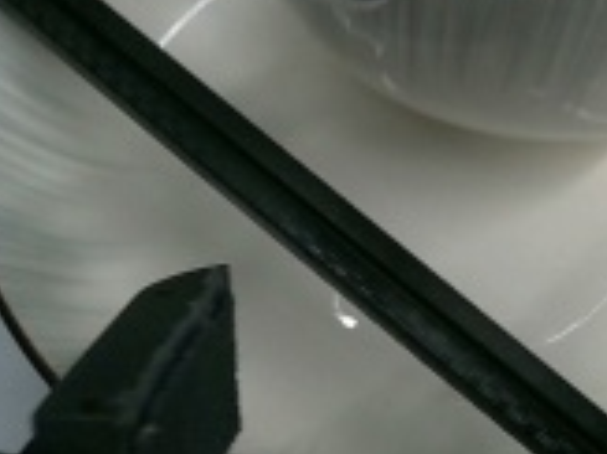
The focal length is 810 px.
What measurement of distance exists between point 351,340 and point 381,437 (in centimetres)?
2.1

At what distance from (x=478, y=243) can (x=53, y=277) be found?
7.7 cm

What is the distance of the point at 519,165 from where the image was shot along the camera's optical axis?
16.5 centimetres

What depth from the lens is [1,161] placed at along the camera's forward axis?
14.1 centimetres

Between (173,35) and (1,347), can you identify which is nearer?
(1,347)

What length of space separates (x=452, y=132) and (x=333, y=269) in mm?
61

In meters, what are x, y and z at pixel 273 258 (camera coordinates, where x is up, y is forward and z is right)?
(-0.006, 0.153, -0.005)

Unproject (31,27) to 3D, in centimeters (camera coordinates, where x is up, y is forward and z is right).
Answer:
(3.4, 14.6, -4.5)

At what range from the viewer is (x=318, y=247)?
0.123 meters

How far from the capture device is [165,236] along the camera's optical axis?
0.156 meters

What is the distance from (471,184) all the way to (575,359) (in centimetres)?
4.2

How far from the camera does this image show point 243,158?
12.9cm

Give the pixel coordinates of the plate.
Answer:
(158, 161)

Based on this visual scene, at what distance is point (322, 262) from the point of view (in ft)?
0.403

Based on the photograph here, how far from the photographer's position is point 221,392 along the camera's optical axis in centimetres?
8.5

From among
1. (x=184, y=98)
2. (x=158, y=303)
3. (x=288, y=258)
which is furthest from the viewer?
(x=288, y=258)

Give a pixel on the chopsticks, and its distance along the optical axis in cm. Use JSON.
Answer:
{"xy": [400, 288], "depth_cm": 10.5}

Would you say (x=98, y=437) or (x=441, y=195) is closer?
(x=98, y=437)

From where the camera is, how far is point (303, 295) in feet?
0.487
